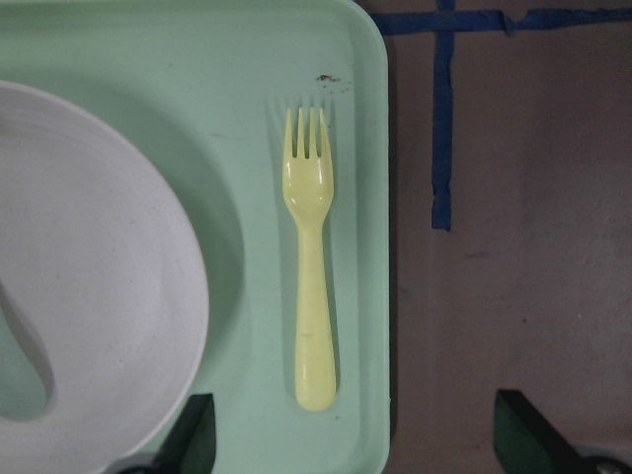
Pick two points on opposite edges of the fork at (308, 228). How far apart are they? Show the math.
Real size ≈ 16.2 cm
Opposite edges: (306, 107), (312, 411)
Size in the image = √((312 - 306)² + (411 - 107)²) = 304 px
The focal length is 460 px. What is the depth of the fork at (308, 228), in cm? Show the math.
Distance from the camera = focal length × real size / size in the image = 460 × 16.2 / 304 = 24.5 cm
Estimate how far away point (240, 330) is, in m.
0.246
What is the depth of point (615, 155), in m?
0.239
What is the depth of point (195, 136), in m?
0.227
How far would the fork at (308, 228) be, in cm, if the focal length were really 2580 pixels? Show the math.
Distance from the camera = focal length × real size / size in the image = 2580 × 16.2 / 304 = 137.5 cm
